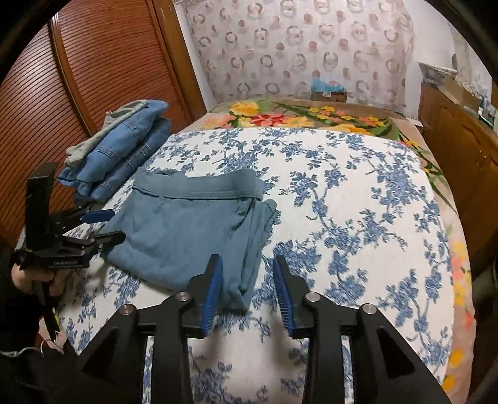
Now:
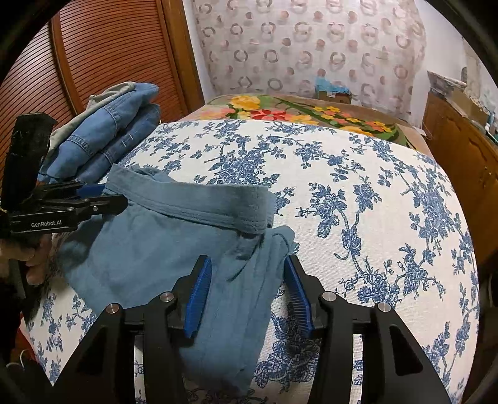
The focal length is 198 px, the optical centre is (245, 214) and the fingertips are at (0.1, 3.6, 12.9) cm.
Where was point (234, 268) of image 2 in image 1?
[236, 221]
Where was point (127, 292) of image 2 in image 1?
[159, 251]
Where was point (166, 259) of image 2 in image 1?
[189, 225]
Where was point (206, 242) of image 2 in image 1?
[217, 210]
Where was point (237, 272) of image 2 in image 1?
[238, 224]
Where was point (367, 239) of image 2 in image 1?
[332, 206]
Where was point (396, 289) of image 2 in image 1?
[357, 239]
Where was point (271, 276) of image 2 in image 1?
[261, 229]
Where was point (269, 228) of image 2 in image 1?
[259, 201]
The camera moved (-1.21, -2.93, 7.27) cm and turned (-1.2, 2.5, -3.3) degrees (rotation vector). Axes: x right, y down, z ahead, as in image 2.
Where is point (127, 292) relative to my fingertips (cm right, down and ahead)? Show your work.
In image 1: (159, 251)
Lens distortion: too large to triangulate
Depth ≈ 12.7 cm
Right of the camera ≈ -9.4 cm
Down from the camera ≈ 6.2 cm
From the fingertips = (right, down, depth) - fingertips = (-9.4, 6.2, 12.7) - (0.1, 3.6, 12.9) = (-9.5, 2.6, -0.2) cm
Between the fingers? no
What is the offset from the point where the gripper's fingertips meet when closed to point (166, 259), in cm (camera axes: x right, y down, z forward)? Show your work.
In image 1: (189, 225)
Lens distortion: small
Without the rotation = (189, 225) rotated by (1.2, -2.5, 3.3) degrees = (179, 217)
Shift in y = 217 - 259 = -42 px
Pixels from centre = 217 - 214 = 3 px
Depth = (focal length * move down - pixels from centre * move ahead) / shift = (198 * (-2.93) - 3 * 7.27) / (-42) = (-580.14 - 21.81) / (-42) = -601.95 / (-42) = 14.3 cm
Right of the camera ≈ -6.2 cm
Down from the camera ≈ 3.5 cm
From the fingertips = (right, down, depth) - fingertips = (-6.2, 3.5, 14.3) - (0.1, 3.6, 12.9) = (-6.3, -0.1, 1.4) cm
Between the fingers? no
